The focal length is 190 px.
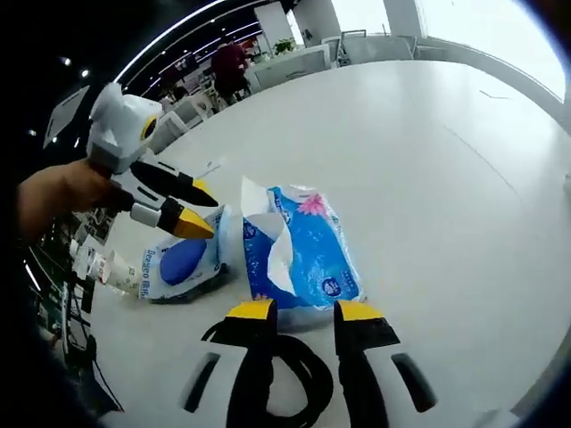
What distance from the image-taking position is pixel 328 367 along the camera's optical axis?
13.3 cm

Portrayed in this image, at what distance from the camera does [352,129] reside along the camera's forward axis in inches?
12.68

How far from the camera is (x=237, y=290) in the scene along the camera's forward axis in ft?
0.679

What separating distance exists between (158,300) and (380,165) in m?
0.423

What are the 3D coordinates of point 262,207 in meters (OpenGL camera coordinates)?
(-0.034, 0.010, -0.165)

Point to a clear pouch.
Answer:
[183,263]

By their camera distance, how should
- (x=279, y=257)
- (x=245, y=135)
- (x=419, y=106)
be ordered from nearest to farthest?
(x=279, y=257), (x=419, y=106), (x=245, y=135)

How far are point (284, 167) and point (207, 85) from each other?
10.748 ft

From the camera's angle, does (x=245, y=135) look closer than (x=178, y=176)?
No

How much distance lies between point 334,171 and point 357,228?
10.3cm

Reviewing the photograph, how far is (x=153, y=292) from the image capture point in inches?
9.12

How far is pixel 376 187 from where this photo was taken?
0.756 ft

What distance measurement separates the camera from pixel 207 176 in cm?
39.3

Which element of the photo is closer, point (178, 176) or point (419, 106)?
point (178, 176)

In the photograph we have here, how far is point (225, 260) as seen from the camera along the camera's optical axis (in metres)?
0.217

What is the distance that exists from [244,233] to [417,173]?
245 mm

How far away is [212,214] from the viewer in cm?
27.4

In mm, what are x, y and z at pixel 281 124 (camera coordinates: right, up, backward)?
(-49, 232, -425)
